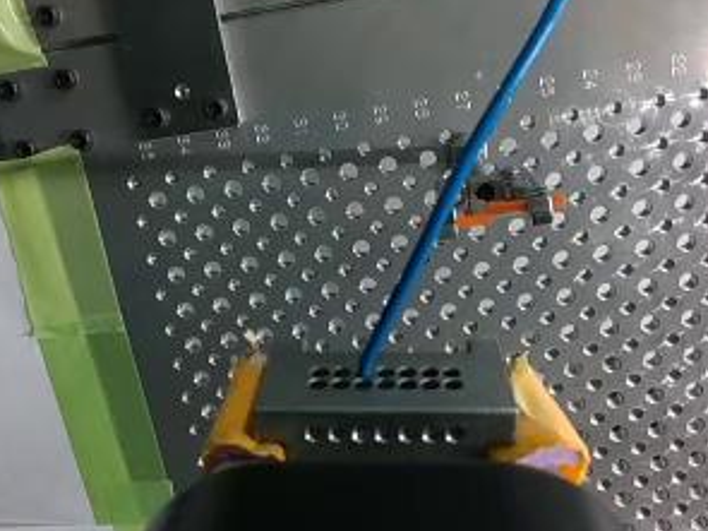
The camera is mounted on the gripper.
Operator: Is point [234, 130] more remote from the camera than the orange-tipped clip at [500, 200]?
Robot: Yep.
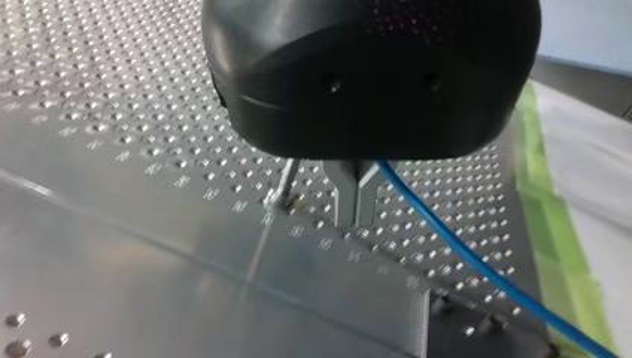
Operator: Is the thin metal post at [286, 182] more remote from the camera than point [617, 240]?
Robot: Nope.
